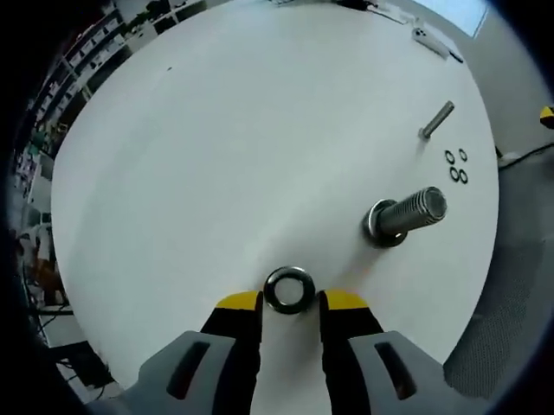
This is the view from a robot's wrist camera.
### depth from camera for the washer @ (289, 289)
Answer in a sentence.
The camera is 12.9 cm from the washer @ (289, 289).

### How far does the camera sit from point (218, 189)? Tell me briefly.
15.1 cm.

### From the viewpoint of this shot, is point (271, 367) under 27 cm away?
Yep.

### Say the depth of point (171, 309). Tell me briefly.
12.6 cm.

